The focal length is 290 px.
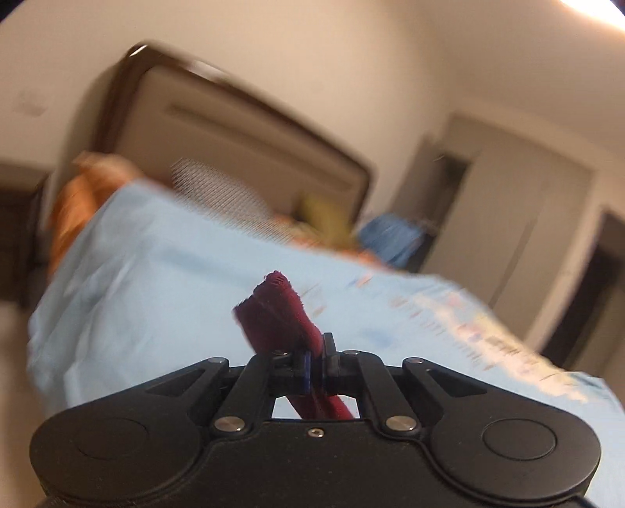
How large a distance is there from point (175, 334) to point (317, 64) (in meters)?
1.872

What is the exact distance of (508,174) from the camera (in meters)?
2.370

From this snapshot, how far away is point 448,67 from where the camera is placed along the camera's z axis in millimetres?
2253

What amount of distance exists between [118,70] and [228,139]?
0.648 m

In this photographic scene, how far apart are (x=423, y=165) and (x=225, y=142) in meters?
2.241

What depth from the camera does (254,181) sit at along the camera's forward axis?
4.705 ft

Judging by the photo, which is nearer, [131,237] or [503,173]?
[131,237]

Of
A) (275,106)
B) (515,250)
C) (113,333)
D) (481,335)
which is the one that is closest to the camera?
(113,333)

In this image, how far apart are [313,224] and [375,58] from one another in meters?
1.412

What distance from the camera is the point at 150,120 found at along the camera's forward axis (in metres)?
0.962

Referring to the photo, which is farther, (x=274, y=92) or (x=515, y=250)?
(x=515, y=250)

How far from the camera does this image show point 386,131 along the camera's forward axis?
7.256ft

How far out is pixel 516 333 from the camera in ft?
7.357

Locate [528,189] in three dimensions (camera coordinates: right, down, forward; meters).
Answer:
(2.006, -0.816, 2.241)

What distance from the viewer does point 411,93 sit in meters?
2.165

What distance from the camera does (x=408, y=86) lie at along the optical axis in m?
2.102

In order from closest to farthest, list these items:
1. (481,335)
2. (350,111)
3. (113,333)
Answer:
(113,333) → (481,335) → (350,111)

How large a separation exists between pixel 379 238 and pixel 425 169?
101.4 centimetres

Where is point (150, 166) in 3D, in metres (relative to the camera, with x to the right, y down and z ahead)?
(-0.742, -0.466, 1.058)

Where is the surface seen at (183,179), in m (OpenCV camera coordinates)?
(-0.577, -0.392, 1.088)

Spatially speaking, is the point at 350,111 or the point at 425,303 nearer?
the point at 425,303

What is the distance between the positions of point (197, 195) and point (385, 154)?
1.816 m

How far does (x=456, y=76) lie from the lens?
2.348 metres
